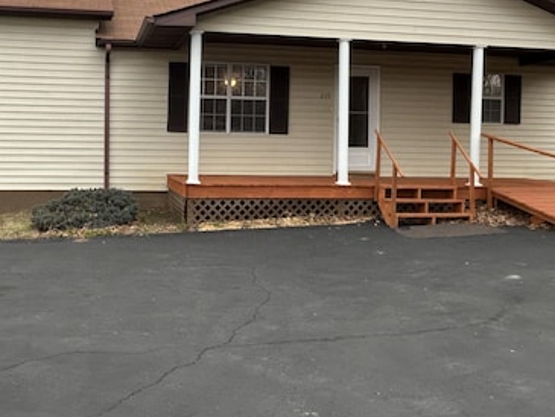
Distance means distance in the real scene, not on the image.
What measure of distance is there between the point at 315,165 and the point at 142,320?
24.3 ft

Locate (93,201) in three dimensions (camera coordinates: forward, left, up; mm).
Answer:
(9593, 2911, 105)

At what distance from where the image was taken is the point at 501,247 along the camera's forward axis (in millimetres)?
8292

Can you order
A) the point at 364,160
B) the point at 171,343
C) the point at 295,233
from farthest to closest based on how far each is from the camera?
the point at 364,160
the point at 295,233
the point at 171,343

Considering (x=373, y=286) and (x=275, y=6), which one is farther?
(x=275, y=6)

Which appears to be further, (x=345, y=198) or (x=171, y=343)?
(x=345, y=198)

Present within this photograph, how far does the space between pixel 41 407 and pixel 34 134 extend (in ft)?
26.6

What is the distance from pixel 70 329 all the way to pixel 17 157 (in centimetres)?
672

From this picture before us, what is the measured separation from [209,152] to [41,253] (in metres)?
4.42

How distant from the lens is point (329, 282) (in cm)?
644

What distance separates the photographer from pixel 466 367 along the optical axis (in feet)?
13.8

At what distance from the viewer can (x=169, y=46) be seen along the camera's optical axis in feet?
34.8

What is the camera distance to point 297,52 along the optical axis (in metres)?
11.5

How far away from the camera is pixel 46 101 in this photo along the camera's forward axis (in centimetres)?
1046

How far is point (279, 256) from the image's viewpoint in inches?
300

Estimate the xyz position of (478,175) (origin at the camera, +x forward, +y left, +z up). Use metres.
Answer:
(10.27, -3.20, 0.55)

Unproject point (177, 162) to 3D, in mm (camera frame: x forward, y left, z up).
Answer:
(11290, 1859, 858)

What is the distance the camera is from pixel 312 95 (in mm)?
11749

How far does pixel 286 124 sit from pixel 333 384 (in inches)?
324

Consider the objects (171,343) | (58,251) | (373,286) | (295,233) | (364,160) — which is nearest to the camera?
(171,343)

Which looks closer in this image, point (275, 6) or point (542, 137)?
point (275, 6)

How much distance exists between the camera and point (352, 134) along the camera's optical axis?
39.7ft

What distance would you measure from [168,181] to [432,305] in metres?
6.50
